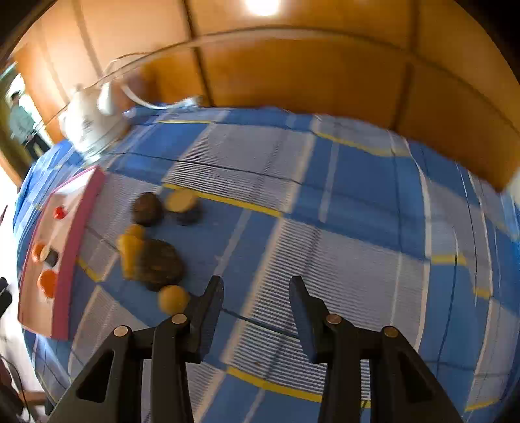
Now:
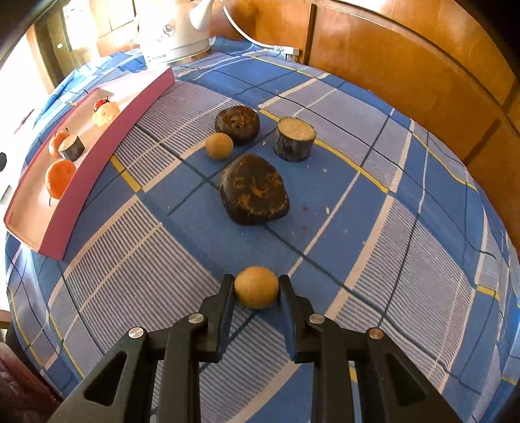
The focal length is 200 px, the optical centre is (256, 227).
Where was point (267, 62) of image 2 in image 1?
[174, 123]
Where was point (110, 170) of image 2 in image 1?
[78, 269]
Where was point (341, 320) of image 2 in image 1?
[245, 344]
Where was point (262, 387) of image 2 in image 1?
[200, 399]
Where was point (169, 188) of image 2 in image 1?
[115, 275]
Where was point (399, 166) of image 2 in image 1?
[294, 181]
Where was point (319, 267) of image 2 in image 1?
hidden
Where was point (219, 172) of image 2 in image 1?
hidden
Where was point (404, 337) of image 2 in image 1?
hidden
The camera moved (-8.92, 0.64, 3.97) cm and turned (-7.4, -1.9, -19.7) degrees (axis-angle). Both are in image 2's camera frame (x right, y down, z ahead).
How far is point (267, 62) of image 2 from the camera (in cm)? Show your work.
In image 1: (174, 123)
Lens distortion: too large to triangulate
Depth by eye ≈ 27.3 cm
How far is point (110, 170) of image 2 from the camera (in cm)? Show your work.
In image 1: (78, 269)
Lens distortion: too large to triangulate
Depth by eye ≈ 15.6 cm
